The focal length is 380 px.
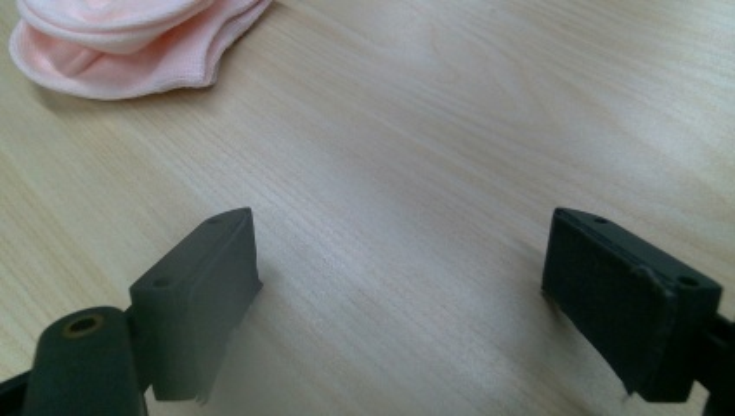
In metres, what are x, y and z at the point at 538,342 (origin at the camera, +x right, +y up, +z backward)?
(0.044, -0.035, -0.097)

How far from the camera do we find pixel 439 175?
121mm

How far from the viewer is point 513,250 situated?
109 millimetres

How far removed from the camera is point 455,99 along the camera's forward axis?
13.6 centimetres

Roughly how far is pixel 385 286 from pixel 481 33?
4.44 inches

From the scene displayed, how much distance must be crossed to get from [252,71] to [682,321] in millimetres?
144

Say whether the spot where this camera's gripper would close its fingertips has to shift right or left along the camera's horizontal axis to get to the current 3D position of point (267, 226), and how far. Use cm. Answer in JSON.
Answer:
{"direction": "left", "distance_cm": 3.8}

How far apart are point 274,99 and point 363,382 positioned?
9.9cm

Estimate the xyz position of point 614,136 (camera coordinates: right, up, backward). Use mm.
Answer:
(85, 25, -128)

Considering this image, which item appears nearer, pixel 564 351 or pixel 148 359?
pixel 148 359

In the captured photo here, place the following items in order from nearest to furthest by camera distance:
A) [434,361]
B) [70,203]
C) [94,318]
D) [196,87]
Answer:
[94,318] → [434,361] → [70,203] → [196,87]

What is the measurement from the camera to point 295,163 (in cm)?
12.3

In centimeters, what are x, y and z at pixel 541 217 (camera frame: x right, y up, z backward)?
(5.3, -0.3, -11.4)

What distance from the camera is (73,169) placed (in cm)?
12.3

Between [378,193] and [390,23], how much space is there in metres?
0.082

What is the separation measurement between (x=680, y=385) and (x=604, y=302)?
1.6 cm

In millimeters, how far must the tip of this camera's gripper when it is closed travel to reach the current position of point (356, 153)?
30

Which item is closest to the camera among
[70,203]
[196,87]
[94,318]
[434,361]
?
[94,318]

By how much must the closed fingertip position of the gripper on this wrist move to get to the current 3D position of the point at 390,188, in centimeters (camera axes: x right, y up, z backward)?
(-0.1, 1.3, -0.7)

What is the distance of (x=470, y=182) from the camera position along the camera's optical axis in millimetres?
120

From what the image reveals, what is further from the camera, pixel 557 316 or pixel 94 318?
pixel 557 316

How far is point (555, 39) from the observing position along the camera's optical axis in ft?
0.496

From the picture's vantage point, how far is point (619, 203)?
0.382 ft

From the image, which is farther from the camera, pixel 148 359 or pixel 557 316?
pixel 557 316

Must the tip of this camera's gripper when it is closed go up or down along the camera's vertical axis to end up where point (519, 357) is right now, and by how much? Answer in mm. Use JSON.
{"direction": "down", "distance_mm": 32}

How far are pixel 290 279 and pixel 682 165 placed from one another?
5.14 inches

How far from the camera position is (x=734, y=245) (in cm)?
11.0
